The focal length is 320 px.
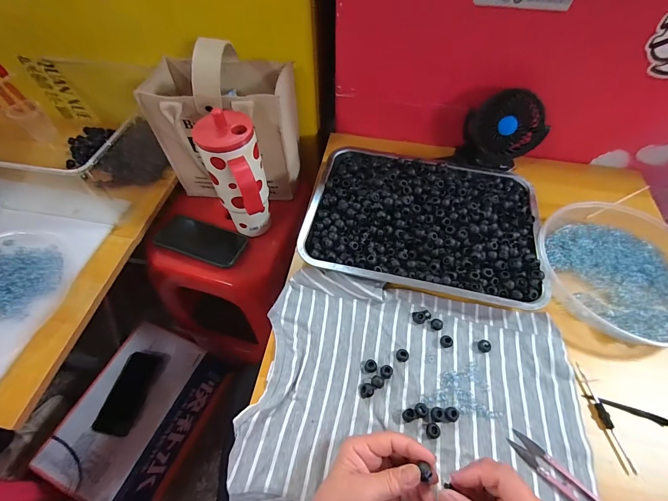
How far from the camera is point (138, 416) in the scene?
2.239ft

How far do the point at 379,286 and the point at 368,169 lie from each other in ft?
0.690

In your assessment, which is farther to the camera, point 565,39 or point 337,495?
point 565,39

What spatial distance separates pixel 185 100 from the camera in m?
0.491

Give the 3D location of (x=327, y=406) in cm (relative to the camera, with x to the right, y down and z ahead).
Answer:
(-0.7, 18.4, 37.7)

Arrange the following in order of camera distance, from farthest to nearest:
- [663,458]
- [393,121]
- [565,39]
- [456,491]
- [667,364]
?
[393,121] → [565,39] → [667,364] → [663,458] → [456,491]

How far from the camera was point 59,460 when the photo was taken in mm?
627

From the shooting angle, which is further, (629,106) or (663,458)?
(629,106)

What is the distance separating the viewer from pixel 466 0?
1.559ft

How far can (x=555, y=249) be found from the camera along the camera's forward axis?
483 mm

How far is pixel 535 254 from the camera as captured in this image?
0.452 metres

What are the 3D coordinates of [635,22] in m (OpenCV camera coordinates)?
(0.407, -0.308, 0.431)

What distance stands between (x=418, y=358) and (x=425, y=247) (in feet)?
0.509

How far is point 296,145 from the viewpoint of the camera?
2.101 ft

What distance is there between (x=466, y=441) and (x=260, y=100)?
1.800 ft

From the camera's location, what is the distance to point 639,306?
43.9cm

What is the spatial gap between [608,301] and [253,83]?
650 millimetres

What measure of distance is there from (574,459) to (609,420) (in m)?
0.065

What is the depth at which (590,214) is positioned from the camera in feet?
1.732

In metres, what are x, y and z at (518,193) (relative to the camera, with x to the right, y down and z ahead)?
(0.293, -0.091, 0.508)

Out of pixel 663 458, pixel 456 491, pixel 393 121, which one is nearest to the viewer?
pixel 456 491

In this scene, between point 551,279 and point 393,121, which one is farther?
point 393,121

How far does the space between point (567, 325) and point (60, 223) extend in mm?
801
